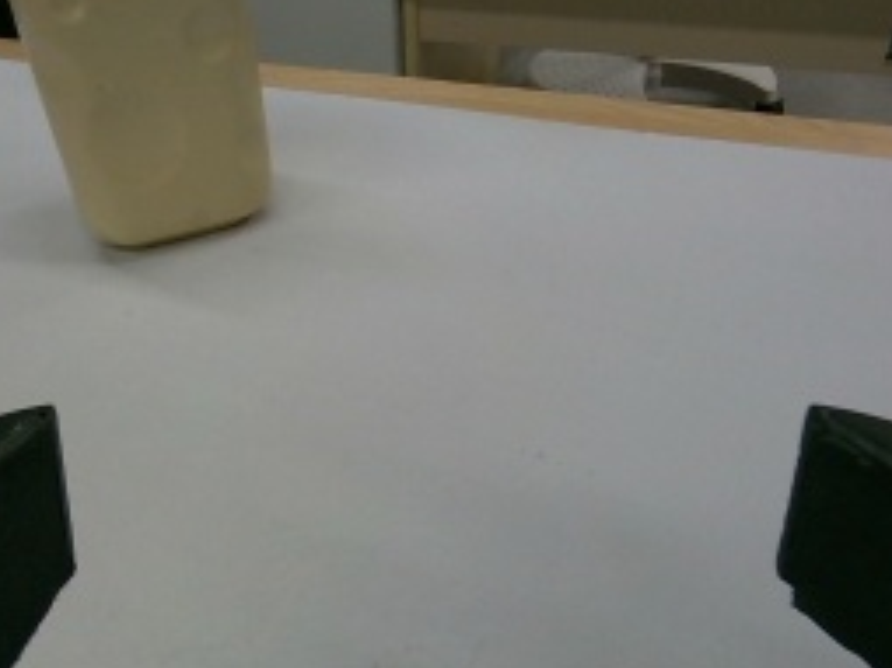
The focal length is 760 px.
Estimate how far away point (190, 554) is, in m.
0.198
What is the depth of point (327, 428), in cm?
23.1
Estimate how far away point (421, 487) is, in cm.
21.0
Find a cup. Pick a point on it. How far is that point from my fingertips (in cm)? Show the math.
Where the fingertips would meet: pixel (415, 425), depth ≈ 11.2 cm
Cup: pixel (131, 26), depth ≈ 26.0 cm
Forward = object depth - fingertip depth = 26.0 - 11.2 = 14.8 cm
Right of the fingertips ≈ -8.6 cm
Down from the fingertips ≈ -12.8 cm
Total distance = sqrt(forward^2 + right^2 + down^2) = sqrt(14.8^2 + (-8.6)^2 + (-12.8)^2) = 21.4 cm
